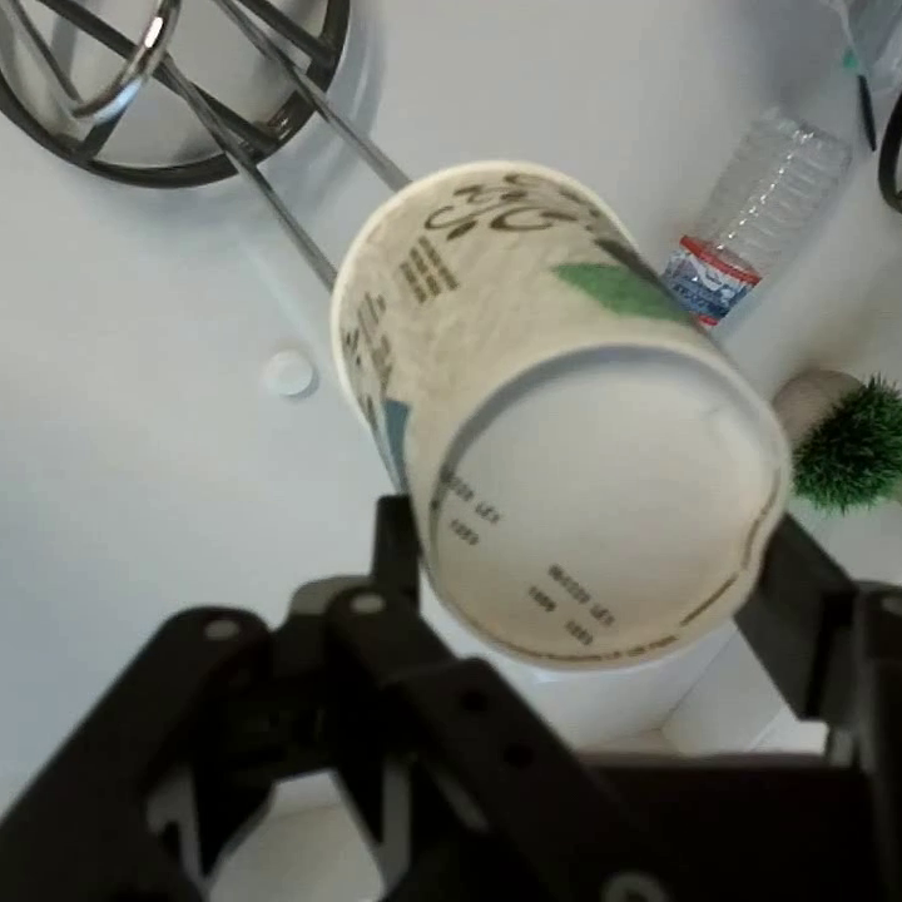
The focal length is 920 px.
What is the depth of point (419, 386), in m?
0.17
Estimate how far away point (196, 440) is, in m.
0.57
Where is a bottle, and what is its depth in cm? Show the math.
Position in the image: (791, 160)
Edges: (712, 192), (794, 246)
Size in pixels = √((794 - 712)² + (246 - 192)²) = 98 px
Physical size ≈ 6.3 cm
Depth = focal length × physical size / size in pixels = 920 × 6.3 / 98 = 59.1 cm
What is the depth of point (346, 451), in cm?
63.0
